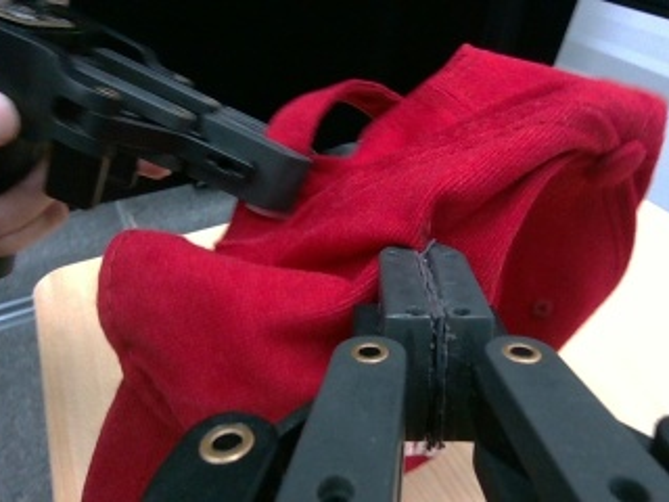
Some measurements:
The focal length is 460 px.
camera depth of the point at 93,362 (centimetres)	30.7
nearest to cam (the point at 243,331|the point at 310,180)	point at 243,331
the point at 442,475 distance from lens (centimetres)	25.0
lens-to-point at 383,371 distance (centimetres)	6.6
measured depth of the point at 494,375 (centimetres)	6.5
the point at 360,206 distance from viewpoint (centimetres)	13.9
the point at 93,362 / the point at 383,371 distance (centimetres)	29.5
